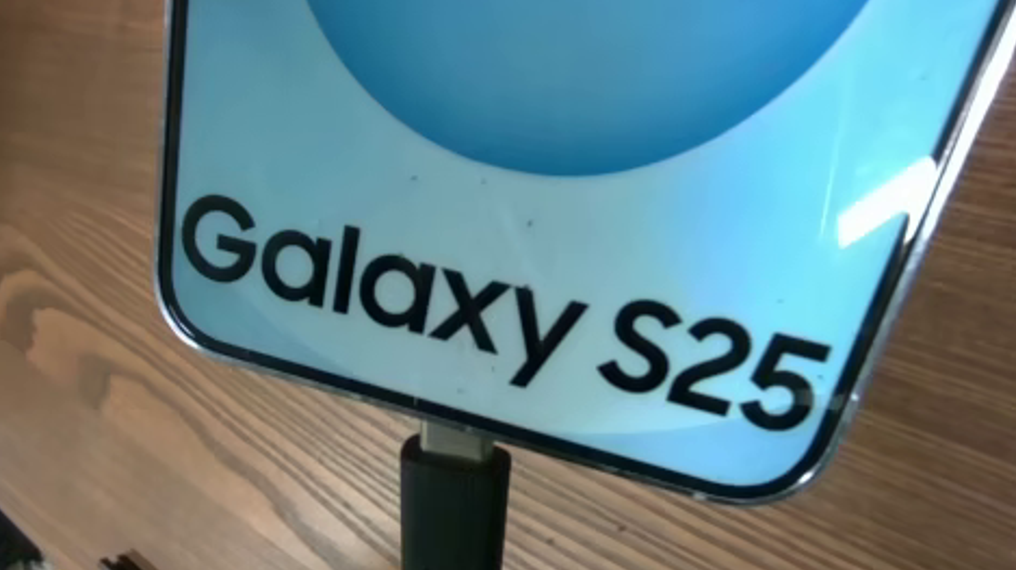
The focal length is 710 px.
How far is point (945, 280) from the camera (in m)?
0.236
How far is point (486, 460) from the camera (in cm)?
8.2
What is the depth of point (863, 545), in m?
0.249
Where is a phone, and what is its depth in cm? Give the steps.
Pixel: (551, 213)
Edge pixels: (159, 248), (921, 248)
Size in pixels = 921 - 159 = 762 px
Actual size: about 7.2 cm
Distance from the camera = focal length * actual size / size in pixels = 710 * 7.2 / 762 = 6.7 cm
